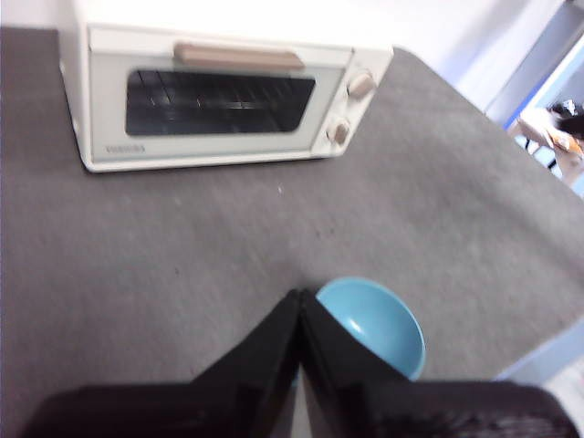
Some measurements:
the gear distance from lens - Can't see any gear.
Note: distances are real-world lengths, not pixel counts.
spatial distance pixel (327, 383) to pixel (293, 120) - 496mm.
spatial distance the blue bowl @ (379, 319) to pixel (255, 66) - 301mm.
